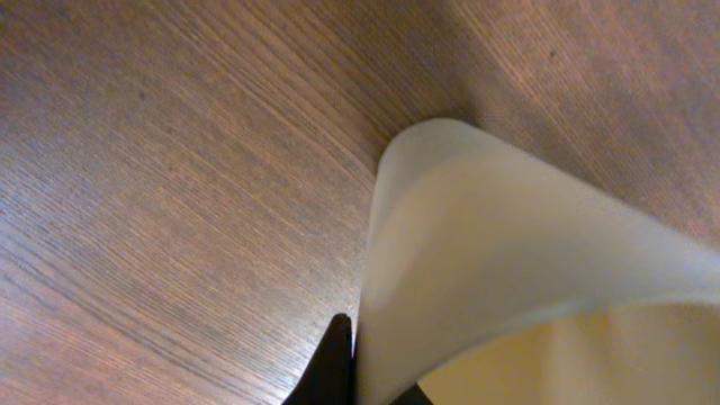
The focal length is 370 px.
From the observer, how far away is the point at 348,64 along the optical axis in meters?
0.198

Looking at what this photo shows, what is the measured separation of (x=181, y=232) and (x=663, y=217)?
1.072ft

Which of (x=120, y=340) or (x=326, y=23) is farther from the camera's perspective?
(x=120, y=340)

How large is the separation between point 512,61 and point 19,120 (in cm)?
26.4

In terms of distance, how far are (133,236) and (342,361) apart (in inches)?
7.30

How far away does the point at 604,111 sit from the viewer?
23.1 centimetres

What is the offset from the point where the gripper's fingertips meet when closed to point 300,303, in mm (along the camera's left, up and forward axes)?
(37, -31, 138)

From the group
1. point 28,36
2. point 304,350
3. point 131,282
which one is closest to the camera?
point 28,36

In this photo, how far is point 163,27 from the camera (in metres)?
0.179

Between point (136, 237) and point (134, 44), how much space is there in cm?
10.3

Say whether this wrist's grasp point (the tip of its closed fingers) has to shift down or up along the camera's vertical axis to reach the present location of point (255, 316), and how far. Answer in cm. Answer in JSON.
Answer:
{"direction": "down", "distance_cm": 3.8}

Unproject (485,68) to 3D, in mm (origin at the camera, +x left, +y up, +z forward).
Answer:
(-72, 78, 211)

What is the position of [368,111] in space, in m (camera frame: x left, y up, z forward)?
(-0.005, 0.051, 0.207)

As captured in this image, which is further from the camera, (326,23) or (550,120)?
(550,120)

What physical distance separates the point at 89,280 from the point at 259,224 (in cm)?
10.1

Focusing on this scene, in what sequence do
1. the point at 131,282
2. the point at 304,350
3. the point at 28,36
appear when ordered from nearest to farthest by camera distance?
the point at 28,36 → the point at 131,282 → the point at 304,350

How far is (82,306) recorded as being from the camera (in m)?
0.211

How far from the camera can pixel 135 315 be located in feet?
0.714

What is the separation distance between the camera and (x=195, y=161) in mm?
199

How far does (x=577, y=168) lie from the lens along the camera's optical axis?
0.239 m

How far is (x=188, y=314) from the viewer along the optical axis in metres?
0.223

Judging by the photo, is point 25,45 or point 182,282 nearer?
point 25,45

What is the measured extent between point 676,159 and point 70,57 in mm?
370

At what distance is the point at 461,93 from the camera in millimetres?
213

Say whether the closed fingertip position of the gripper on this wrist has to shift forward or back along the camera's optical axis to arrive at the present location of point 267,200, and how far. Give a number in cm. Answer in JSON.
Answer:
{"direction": "forward", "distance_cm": 11.6}

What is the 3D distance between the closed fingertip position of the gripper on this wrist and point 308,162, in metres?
0.131

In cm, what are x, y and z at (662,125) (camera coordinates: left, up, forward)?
(-20.1, 5.2, 24.1)
